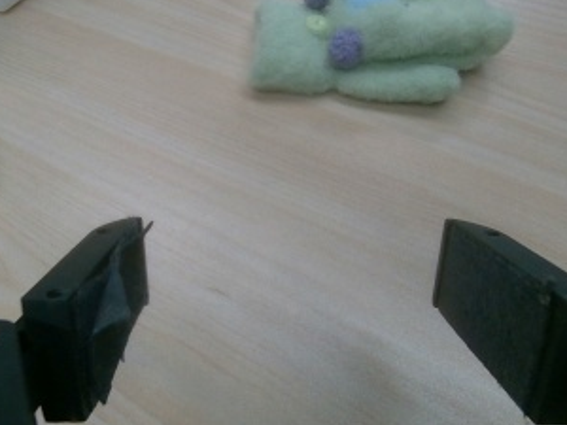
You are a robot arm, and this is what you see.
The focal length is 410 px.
Input: Give me the range from the camera to the point at (292, 101). Roughly is fine.
Output: 189 millimeters.
Input: Give the depth of the point at (87, 261) relative to the camera. Roughly is fine.
Output: 71 millimeters.
Input: what depth is the point at (93, 316) at
Roughly is fine.
Output: 66 millimeters.
Input: Give an estimate of the distance between the point at (87, 261) and the point at (89, 282). Roughly is fine.
Output: 7 millimeters.
Input: What depth would a depth sensor at the camera report for the point at (89, 282)? Roughly is fine.
Output: 66 millimeters.
Input: Guess how far the point at (486, 416) is from the lens. Roughly is fine.
Output: 124 millimeters.
Input: How much distance separates the camera from the point at (399, 271)? Roughly is fine.
Output: 148 millimeters.
